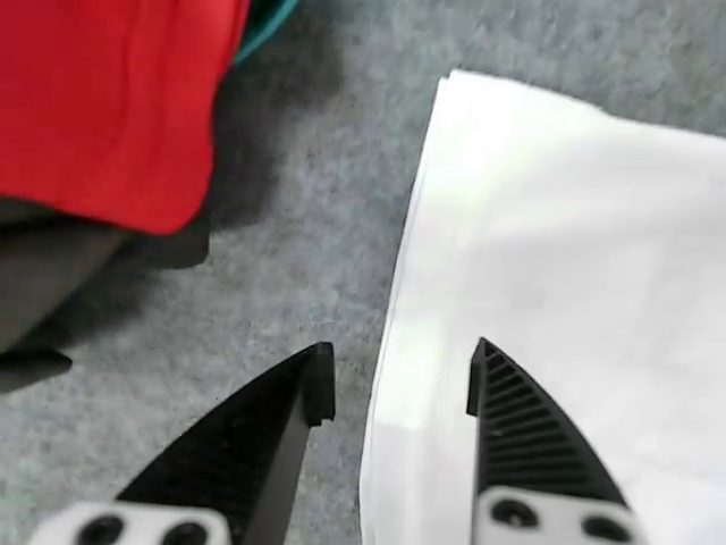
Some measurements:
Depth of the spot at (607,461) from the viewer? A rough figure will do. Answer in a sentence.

The depth is 7 inches.

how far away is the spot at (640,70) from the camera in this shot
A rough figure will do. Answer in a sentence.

Its depth is about 5 inches.

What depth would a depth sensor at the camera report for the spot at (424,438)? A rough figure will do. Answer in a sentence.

The depth is 7 inches.

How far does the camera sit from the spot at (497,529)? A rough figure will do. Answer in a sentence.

I'd say 3 inches.

